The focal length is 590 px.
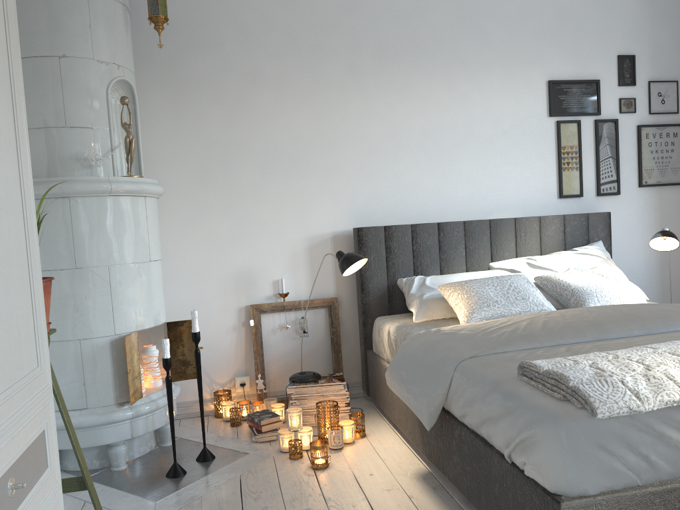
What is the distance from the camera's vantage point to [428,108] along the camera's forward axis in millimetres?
3668

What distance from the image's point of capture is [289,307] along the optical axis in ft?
11.6

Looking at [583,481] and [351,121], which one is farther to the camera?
[351,121]

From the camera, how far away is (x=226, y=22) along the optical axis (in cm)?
340

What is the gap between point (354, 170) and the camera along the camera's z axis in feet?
11.8

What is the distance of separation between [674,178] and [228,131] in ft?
9.86

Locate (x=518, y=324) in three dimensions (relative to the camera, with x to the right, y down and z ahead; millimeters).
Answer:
(761, 249, 2502)

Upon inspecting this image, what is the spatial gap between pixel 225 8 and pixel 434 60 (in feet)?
4.24

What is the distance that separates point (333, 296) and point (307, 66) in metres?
1.39

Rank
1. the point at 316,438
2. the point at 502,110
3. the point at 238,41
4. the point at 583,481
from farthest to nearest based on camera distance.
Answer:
the point at 502,110
the point at 238,41
the point at 316,438
the point at 583,481

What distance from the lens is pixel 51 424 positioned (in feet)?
3.71

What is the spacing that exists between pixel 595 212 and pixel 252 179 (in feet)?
7.49

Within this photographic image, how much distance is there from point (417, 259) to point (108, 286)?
5.74 ft

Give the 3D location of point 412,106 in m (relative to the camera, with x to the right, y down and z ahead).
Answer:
(0.45, -0.99, 3.65)

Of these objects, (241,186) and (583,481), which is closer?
(583,481)

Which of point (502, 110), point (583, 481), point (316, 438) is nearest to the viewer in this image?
point (583, 481)

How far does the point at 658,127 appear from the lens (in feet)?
13.1

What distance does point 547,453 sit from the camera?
5.13 ft

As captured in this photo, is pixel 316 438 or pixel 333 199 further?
pixel 333 199

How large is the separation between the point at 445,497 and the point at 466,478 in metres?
0.19

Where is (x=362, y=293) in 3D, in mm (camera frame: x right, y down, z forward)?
(135, 166, 3479)

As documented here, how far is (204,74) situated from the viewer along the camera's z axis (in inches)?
133

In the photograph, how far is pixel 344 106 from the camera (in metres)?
3.56
